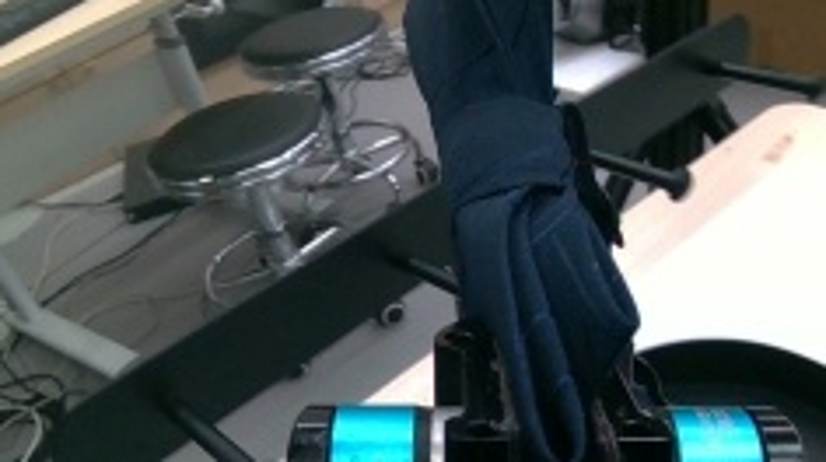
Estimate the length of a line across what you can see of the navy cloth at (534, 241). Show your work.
True span: about 1.9 cm
Endpoints: (461, 258), (600, 226)
Apparent span = sqrt((600 - 461)^2 + (258 - 226)^2) = 143 px
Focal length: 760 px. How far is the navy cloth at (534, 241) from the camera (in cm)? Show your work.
Distance = focal length * true span / apparent span = 760 * 1.9 / 143 = 10.1 cm
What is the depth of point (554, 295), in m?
0.09
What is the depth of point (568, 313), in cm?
9.3
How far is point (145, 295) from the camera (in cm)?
173.5
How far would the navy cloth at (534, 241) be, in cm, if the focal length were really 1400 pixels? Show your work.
Distance = focal length * true span / apparent span = 1400 * 1.9 / 143 = 18.6 cm
